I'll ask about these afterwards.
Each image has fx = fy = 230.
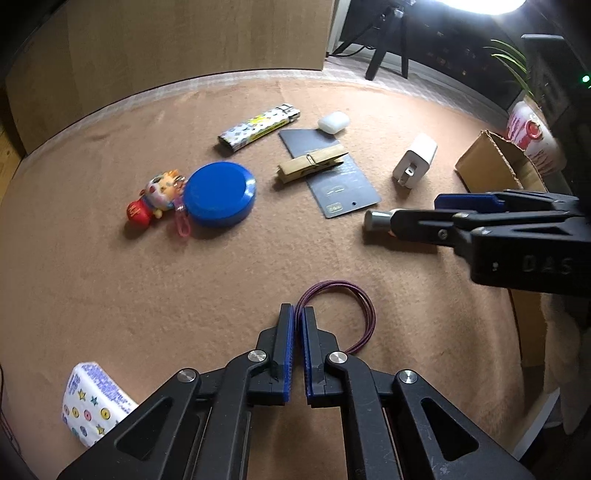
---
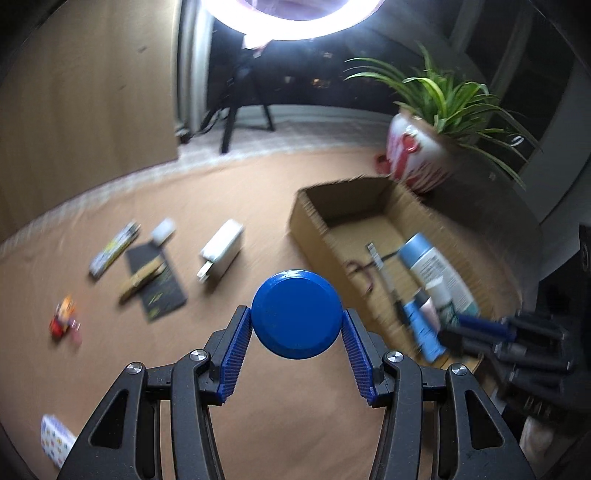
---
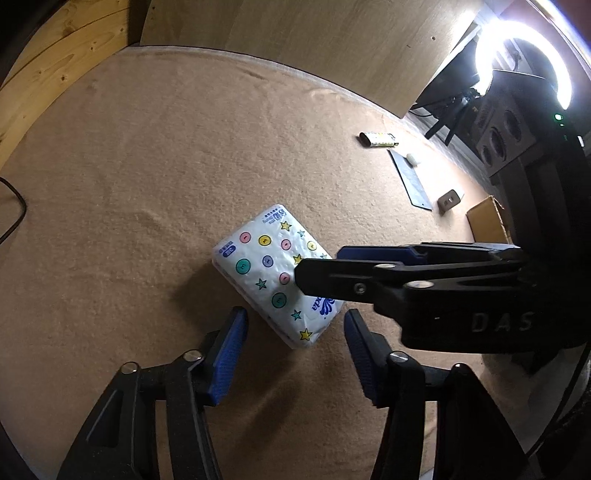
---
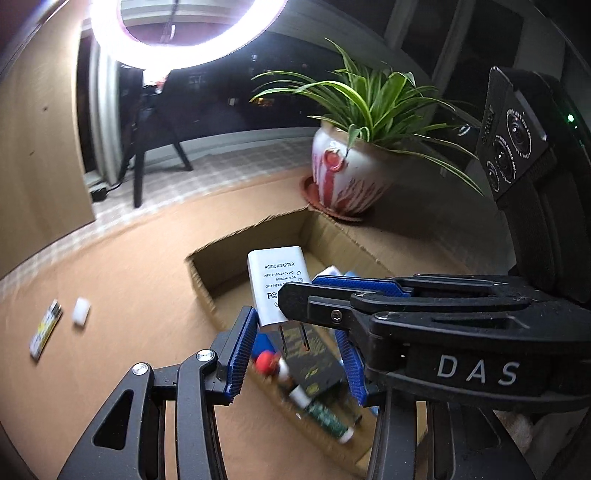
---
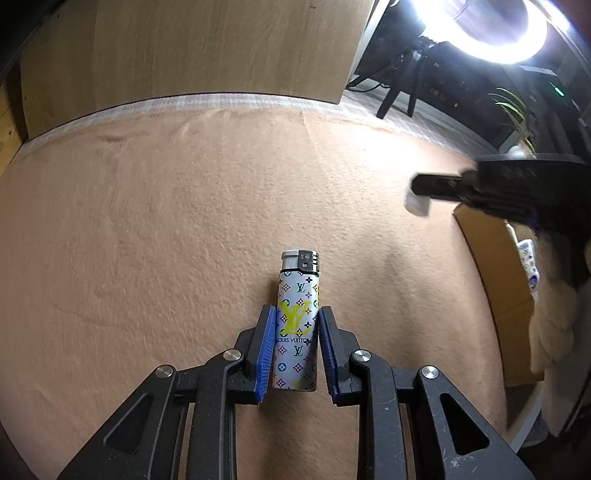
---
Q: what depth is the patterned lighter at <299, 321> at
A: around 11.0 cm
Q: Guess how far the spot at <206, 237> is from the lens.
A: around 14.8 cm
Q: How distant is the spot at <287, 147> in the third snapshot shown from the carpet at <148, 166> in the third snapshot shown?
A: around 12.9 cm
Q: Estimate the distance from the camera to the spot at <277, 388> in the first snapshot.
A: around 6.9 cm
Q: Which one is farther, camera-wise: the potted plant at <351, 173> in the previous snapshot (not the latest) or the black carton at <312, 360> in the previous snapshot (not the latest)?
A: the potted plant
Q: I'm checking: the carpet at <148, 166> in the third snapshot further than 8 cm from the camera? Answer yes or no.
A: yes
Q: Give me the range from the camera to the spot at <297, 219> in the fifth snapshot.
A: around 17.5 cm
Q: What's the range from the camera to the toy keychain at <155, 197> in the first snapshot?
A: around 12.7 cm
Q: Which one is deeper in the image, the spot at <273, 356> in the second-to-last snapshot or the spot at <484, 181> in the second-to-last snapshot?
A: the spot at <484, 181> in the second-to-last snapshot
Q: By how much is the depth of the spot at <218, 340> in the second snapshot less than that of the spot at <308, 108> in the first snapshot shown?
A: 12.1 cm
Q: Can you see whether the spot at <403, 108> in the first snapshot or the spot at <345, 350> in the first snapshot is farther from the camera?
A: the spot at <403, 108> in the first snapshot
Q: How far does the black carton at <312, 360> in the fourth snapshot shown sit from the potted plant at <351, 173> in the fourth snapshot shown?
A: around 25.1 cm
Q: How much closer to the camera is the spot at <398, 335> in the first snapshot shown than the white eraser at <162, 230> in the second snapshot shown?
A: 10.2 cm
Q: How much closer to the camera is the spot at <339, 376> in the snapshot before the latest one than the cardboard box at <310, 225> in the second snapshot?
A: 3.9 cm
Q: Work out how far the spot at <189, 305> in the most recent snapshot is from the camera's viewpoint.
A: around 12.5 cm
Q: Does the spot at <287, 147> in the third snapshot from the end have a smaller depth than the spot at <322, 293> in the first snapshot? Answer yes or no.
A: no
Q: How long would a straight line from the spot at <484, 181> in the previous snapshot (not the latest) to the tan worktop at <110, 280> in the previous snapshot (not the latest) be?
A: around 175.6 cm
